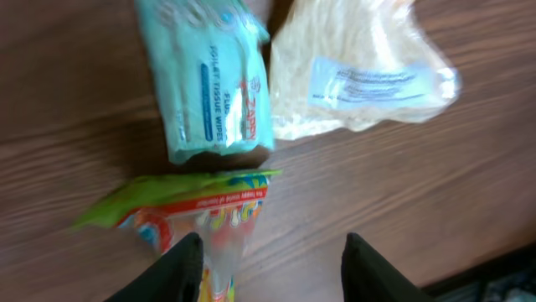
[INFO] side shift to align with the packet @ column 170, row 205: left by 0.06 meters
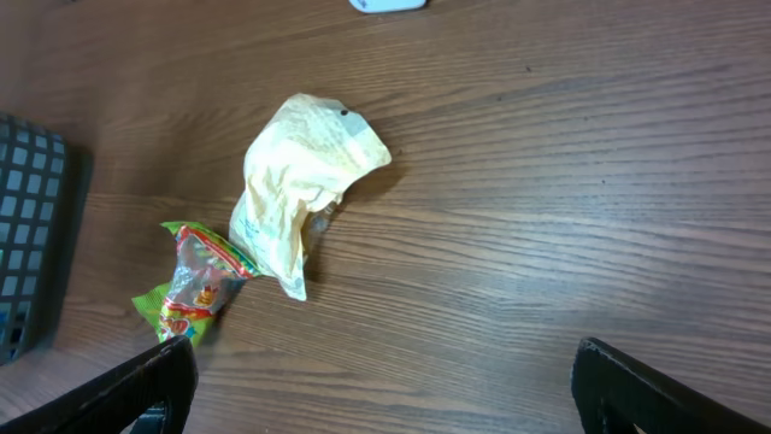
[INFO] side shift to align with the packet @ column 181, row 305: left by 0.21 meters
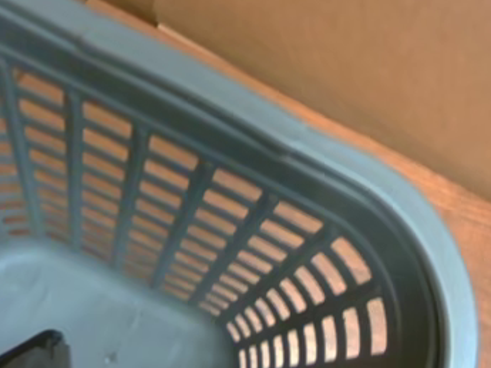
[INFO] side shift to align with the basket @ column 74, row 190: left by 0.13 meters
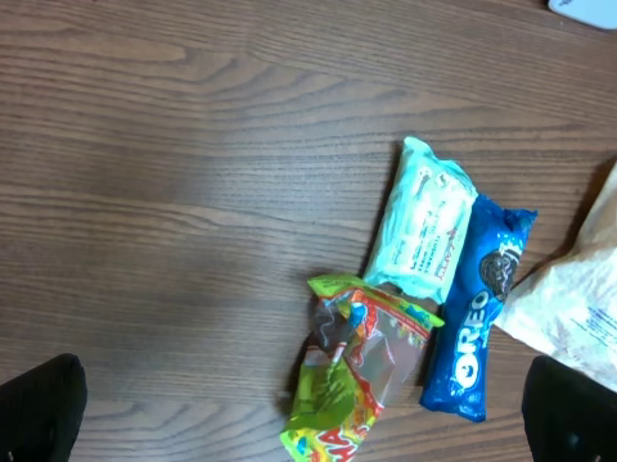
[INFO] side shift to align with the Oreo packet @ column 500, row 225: right by 0.17 meters
